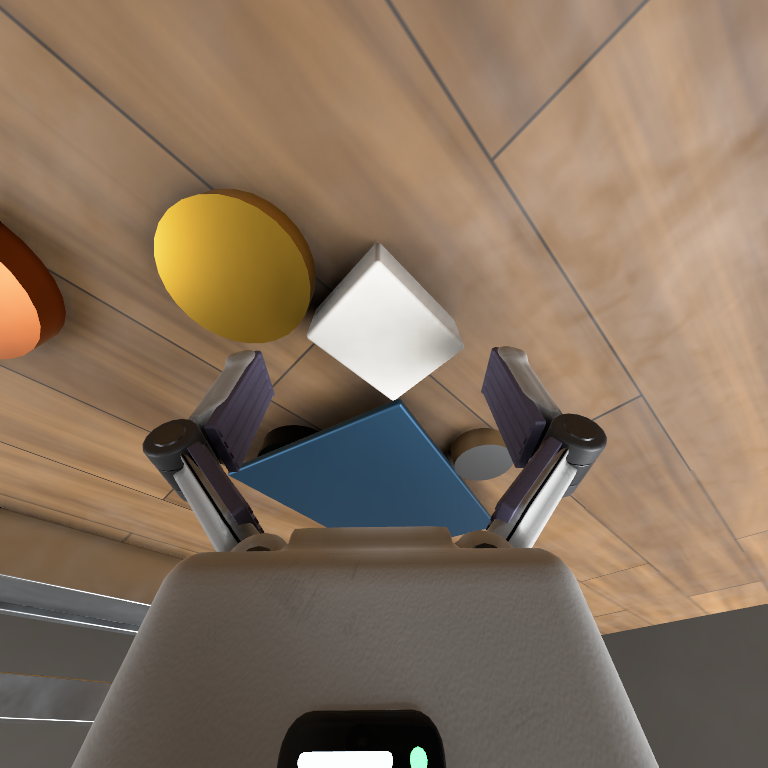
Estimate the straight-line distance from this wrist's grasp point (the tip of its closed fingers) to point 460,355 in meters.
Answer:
0.07

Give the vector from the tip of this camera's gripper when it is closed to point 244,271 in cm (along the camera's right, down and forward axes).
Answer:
(-6.0, -4.5, 0.2)

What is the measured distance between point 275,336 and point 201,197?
2.53 inches

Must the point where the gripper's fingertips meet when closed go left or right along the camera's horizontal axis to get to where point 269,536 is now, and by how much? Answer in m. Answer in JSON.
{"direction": "left", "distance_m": 0.022}

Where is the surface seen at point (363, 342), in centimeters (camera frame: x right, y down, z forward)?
(-1.0, -2.0, 14.6)

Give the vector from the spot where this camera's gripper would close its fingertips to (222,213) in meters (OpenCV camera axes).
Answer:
(-0.062, -0.063, -0.013)

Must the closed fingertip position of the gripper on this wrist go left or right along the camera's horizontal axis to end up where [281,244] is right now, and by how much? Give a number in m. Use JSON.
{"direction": "left", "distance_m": 0.041}

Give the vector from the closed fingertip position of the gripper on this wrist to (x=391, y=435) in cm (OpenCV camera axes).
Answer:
(0.8, 3.9, 5.9)

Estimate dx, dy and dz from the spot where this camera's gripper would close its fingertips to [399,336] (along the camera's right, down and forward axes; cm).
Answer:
(1.0, -1.6, 0.8)

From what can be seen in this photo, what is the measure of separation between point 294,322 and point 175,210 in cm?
6.3

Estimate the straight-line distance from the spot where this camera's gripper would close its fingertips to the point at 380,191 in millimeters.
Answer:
78

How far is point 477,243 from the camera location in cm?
14.6

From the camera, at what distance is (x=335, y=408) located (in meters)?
0.21

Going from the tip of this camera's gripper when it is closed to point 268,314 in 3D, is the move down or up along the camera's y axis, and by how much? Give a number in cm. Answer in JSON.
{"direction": "up", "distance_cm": 2.8}

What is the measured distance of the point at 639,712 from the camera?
1511 millimetres

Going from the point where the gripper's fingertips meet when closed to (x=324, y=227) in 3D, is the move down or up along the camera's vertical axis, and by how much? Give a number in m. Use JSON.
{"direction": "up", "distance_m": 0.067}

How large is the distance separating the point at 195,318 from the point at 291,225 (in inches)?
2.64

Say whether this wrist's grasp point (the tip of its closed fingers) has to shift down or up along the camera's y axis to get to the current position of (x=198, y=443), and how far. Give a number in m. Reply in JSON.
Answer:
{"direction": "down", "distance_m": 0.024}

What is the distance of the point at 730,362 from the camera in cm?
19.2

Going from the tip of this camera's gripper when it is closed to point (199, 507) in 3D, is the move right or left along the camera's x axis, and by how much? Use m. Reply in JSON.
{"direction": "left", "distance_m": 0.046}
